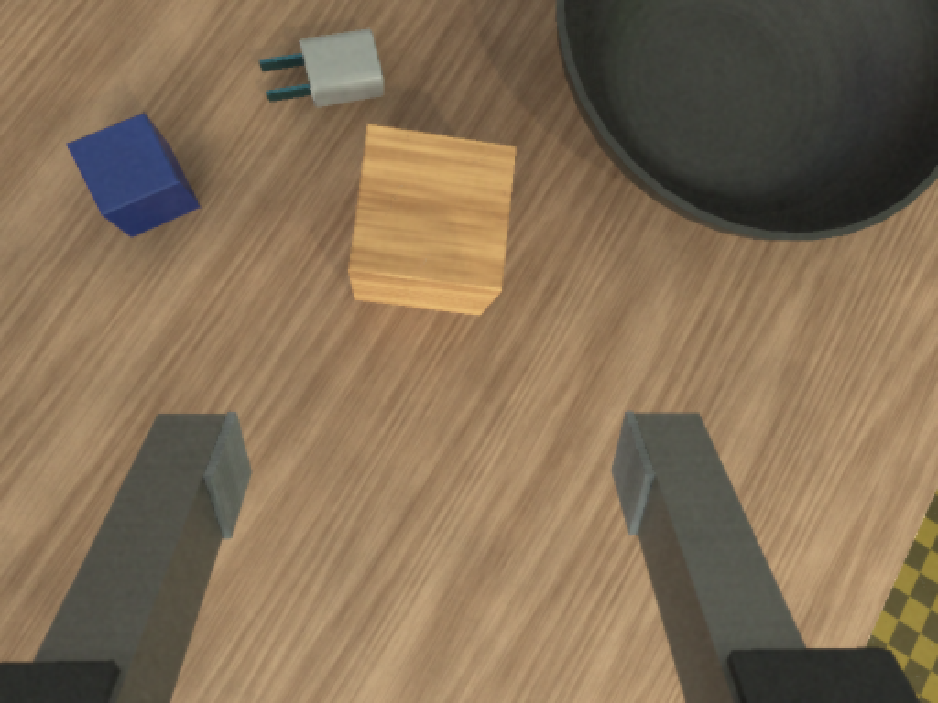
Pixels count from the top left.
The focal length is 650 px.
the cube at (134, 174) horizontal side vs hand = left
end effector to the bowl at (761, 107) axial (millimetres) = 190
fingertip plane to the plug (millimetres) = 168
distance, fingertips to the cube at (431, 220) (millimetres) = 98
